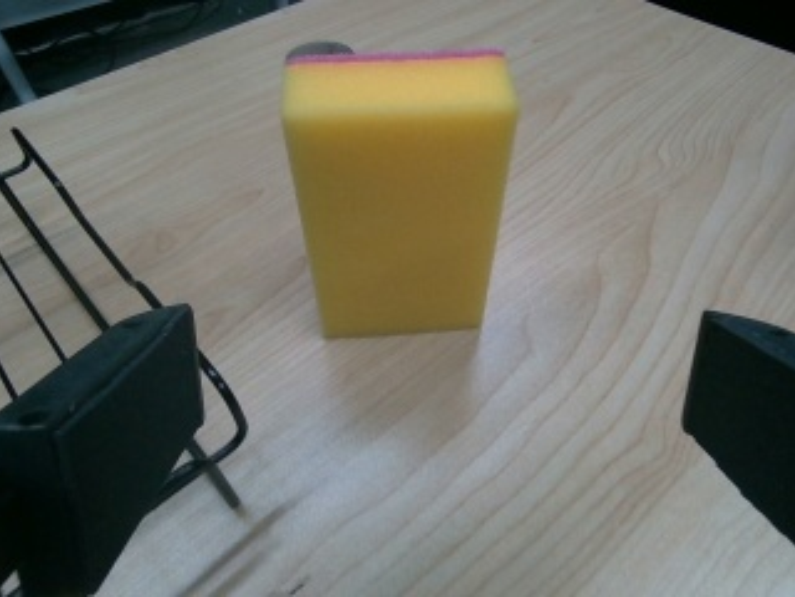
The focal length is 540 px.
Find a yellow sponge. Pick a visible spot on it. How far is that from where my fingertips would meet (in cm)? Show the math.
Where the fingertips would meet: at (433, 334), depth ≈ 11.4 cm
Yellow sponge: at (401, 118), depth ≈ 15.5 cm
Forward = object depth − fingertip depth = 15.5 − 11.4 = 4.1 cm
Right of the fingertips ≈ -0.6 cm
Down from the fingertips ≈ -5.9 cm
Total distance = √(forward² + right² + down²) = √(4.1² + (-0.6)² + (-5.9)²) = 7.2 cm
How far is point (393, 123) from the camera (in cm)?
15.5
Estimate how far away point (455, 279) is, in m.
0.21
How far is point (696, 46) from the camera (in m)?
0.39
